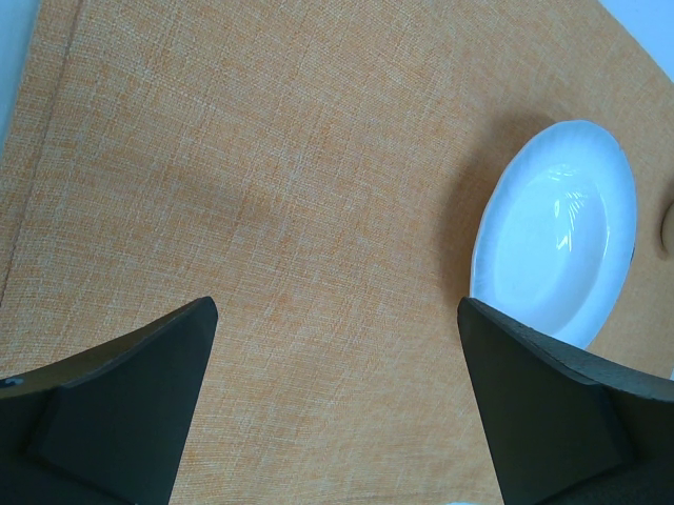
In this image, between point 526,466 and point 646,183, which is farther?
point 646,183

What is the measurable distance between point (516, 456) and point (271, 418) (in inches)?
7.33

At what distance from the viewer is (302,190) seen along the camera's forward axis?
0.784ft

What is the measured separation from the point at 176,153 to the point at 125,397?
0.473 feet

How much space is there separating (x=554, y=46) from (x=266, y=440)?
35.6 cm

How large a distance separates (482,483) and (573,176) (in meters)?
0.29

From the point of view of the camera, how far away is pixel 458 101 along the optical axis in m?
0.28

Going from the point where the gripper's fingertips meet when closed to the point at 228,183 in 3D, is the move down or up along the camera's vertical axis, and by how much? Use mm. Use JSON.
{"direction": "up", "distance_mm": 57}

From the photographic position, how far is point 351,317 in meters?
0.27

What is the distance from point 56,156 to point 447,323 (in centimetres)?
26.7

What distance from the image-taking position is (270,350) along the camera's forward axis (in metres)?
0.25

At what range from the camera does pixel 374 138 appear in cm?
25.5

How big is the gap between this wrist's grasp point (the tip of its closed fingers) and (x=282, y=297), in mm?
101

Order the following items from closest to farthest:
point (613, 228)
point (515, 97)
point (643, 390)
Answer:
point (643, 390), point (515, 97), point (613, 228)

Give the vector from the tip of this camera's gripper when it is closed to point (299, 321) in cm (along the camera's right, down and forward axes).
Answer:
(-2.3, 2.1, 10.4)

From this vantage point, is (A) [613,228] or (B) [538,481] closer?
(B) [538,481]

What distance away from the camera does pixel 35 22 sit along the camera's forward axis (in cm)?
16.7

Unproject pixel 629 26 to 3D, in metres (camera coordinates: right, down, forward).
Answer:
(0.253, -0.203, 0.358)

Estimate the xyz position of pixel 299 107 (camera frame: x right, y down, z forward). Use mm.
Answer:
(-22, -84, 229)

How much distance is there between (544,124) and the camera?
13.01 inches

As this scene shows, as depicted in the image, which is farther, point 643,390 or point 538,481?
point 538,481

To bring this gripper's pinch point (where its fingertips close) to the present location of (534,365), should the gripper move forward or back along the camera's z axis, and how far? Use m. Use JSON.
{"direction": "back", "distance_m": 0.058}

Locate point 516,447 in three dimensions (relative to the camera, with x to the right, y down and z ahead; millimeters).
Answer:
(44, 47, 102)

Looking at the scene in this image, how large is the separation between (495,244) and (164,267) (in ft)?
0.71

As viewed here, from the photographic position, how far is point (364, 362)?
0.29 metres

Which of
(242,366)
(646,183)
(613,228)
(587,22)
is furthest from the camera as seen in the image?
(646,183)

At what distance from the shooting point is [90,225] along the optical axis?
190mm
